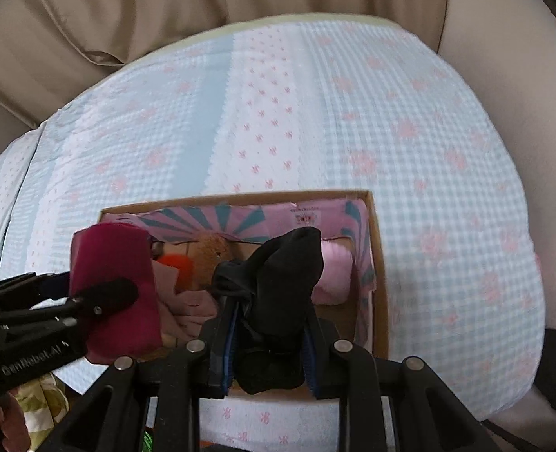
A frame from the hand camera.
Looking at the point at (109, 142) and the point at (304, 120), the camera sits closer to the point at (304, 120).
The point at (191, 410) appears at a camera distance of 1.8in.
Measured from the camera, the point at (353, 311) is 9.6in away.
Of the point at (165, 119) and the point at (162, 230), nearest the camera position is the point at (162, 230).
